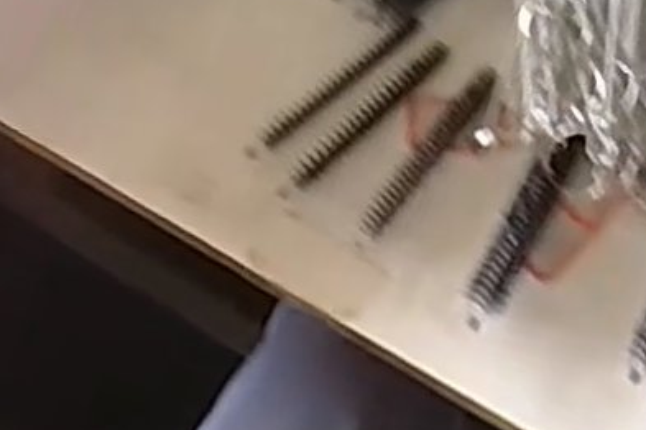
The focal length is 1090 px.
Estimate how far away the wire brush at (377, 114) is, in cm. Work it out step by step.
Edge pixels: (290, 184), (445, 45)
Physical span across the line of sight ≈ 7.8 cm
Span in pixels = sqrt((445 - 290)^2 + (184 - 45)^2) = 208 px
Depth = focal length * physical span / span in pixels = 1090 * 7.8 / 208 = 40.9 cm
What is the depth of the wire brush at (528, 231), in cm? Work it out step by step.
Edge pixels: (572, 136), (471, 328)
Physical span across the line of sight ≈ 7.5 cm
Span in pixels = sqrt((572 - 471)^2 + (328 - 136)^2) = 217 px
Depth = focal length * physical span / span in pixels = 1090 * 7.5 / 217 = 37.7 cm
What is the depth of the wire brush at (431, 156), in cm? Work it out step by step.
Edge pixels: (494, 71), (363, 232)
Physical span across the line of sight ≈ 7.6 cm
Span in pixels = sqrt((494 - 363)^2 + (232 - 71)^2) = 208 px
Depth = focal length * physical span / span in pixels = 1090 * 7.6 / 208 = 39.8 cm
